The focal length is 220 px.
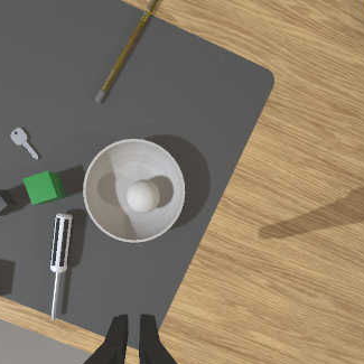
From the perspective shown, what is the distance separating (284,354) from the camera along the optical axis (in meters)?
0.300

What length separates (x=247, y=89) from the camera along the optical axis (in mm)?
318

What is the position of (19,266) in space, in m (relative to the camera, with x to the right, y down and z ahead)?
(-0.225, 0.115, 0.251)

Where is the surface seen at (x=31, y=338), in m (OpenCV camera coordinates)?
(-0.471, 0.486, 0.523)

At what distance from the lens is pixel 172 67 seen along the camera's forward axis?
1.004ft

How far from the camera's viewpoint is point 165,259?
0.284 m

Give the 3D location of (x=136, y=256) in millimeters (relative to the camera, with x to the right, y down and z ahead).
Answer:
(-66, 104, 278)

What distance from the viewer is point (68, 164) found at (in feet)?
0.903

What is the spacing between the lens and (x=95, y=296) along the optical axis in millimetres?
264

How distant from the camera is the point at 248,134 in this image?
0.315m

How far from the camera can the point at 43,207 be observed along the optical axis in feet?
0.867

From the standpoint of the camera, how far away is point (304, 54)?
0.332 meters
